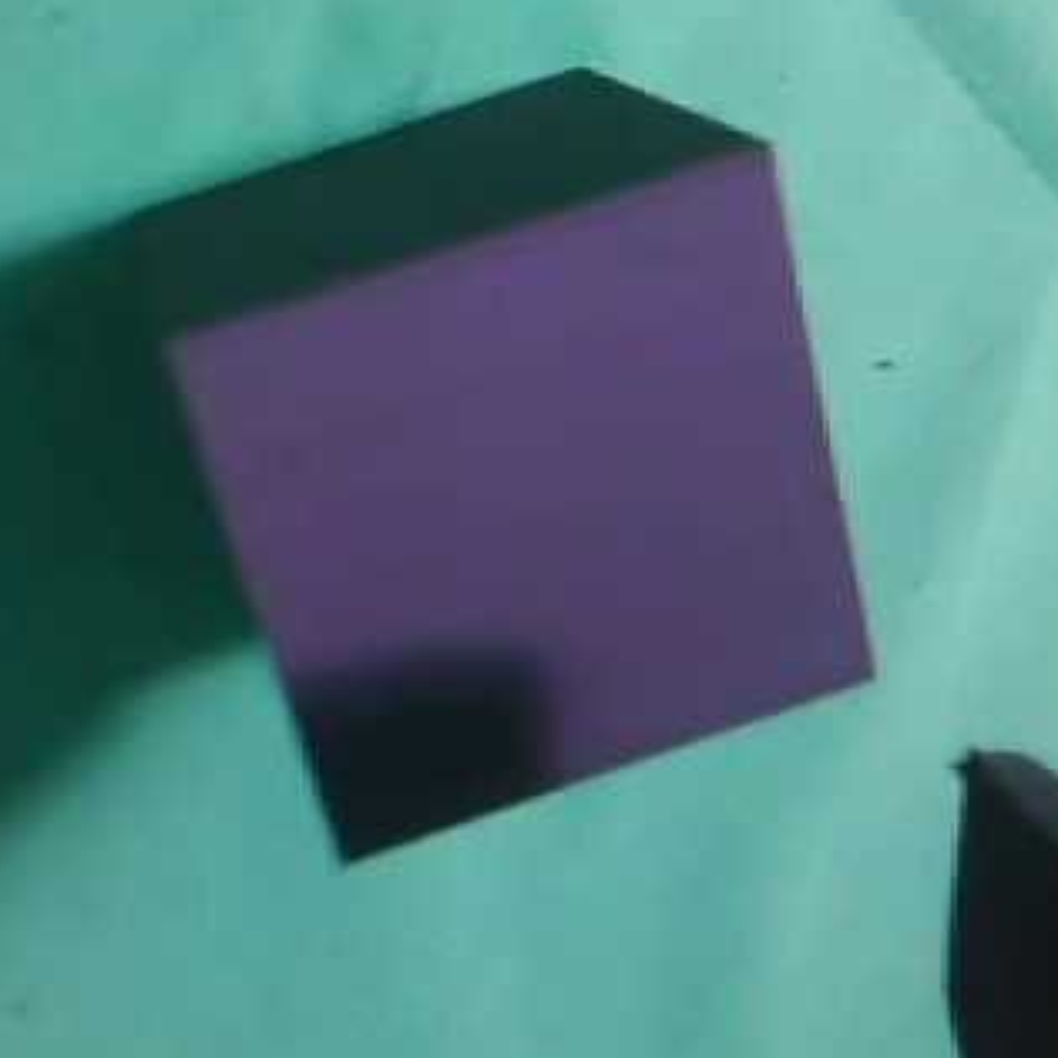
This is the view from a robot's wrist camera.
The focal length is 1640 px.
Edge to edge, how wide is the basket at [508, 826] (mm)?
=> The camera can't see the basket from here.
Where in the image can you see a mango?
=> I can't answer that: there isn't a mango in the photo.
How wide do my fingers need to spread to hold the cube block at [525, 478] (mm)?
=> Something like 58 mm.
